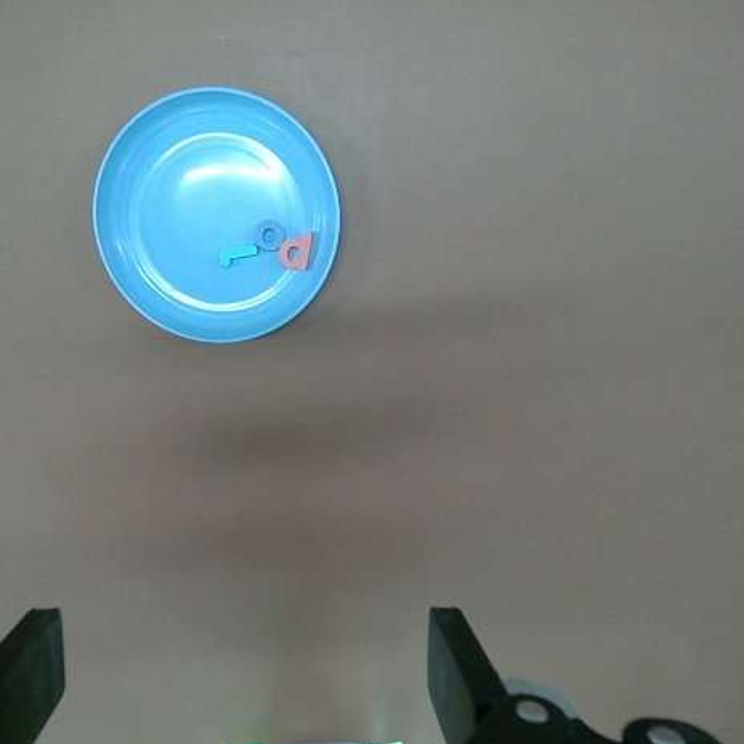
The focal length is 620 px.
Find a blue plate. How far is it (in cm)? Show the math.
Location: (215, 196)
Endpoints: (216, 88), (216, 342)
Size in the image = 342 - 88 = 254 px
Actual size ≈ 19.7 cm
Depth = focal length · actual size / size in the image = 620 · 19.7 / 254 = 48.1 cm
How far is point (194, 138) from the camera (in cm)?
49.6
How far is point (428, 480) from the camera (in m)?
0.578
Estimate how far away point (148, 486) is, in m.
0.591
